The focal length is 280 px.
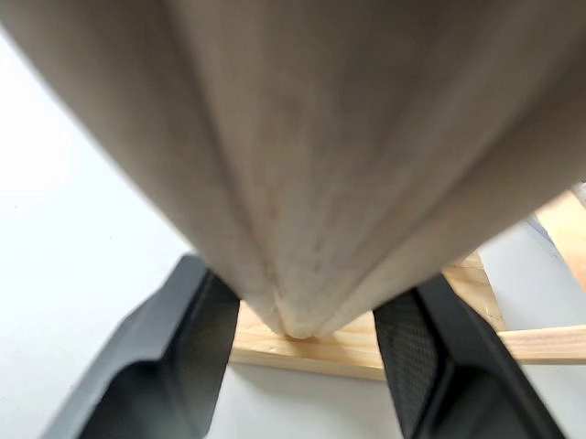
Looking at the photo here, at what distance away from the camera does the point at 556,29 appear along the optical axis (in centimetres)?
2.8

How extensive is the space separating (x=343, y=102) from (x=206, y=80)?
1.7cm

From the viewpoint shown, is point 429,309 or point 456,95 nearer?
point 456,95

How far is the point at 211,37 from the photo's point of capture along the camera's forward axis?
0.03 m

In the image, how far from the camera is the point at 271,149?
39 millimetres

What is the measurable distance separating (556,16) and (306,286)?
5.9 cm

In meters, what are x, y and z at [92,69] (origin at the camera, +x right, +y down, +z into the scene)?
(-0.026, -0.021, 0.035)

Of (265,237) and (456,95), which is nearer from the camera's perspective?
(456,95)

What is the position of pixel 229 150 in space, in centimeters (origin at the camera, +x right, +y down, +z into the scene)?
(-1.0, -1.2, 4.0)

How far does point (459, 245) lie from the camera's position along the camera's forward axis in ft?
0.16

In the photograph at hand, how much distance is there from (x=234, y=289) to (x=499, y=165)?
6.3 centimetres

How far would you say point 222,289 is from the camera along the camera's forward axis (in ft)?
0.23

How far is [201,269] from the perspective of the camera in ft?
0.22

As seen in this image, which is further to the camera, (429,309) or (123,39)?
(429,309)

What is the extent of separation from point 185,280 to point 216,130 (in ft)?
0.13

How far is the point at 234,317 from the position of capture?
0.261 ft

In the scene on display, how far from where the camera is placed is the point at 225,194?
4.6 centimetres

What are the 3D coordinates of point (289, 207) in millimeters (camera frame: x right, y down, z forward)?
(-2, -4, 47)

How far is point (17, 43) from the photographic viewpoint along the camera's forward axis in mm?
36

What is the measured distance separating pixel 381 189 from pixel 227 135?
0.02 m
